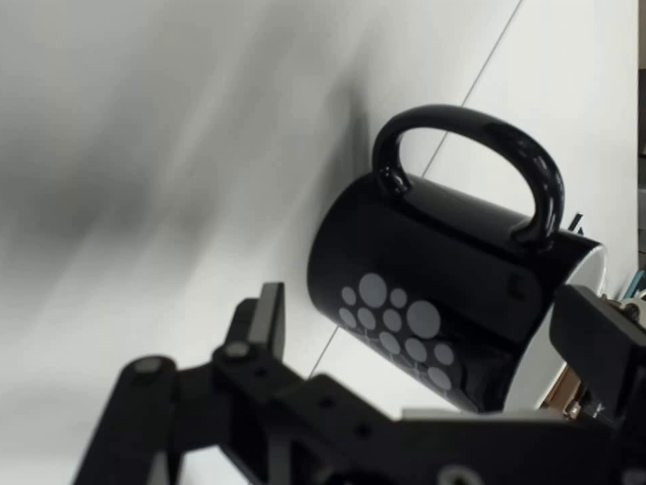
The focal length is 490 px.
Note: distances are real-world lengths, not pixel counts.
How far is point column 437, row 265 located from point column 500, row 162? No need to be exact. 0.16 meters
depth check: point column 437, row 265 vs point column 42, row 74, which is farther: point column 437, row 265
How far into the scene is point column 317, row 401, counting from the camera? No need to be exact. 0.09 meters
